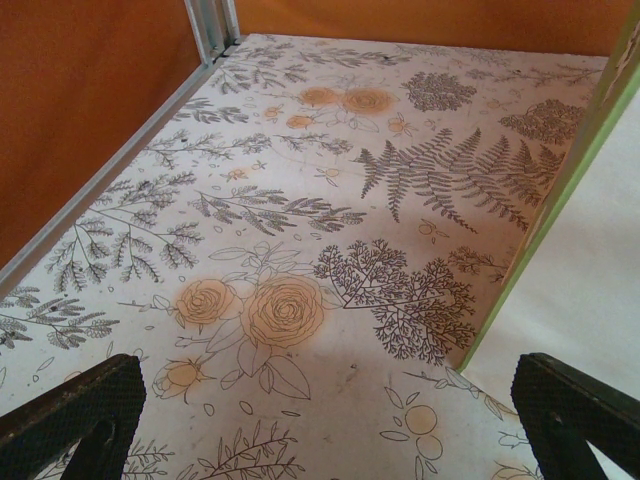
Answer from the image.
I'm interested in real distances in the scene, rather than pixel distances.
| pixel 489,272 to pixel 489,106 dist | 0.160 m |
| distance from pixel 614,282 to pixel 271,445 | 0.128 m |
| pixel 224,270 vs pixel 614,282 nearer | pixel 614,282 |
| pixel 271,445/pixel 489,272 farther from lens | pixel 489,272 |
| pixel 314,209 distance from pixel 35,277 | 0.160 m |
| pixel 314,209 depth from viewpoint | 0.234 m |
